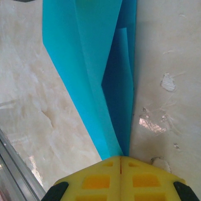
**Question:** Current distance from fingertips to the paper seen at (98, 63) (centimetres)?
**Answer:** About 5.7 cm.

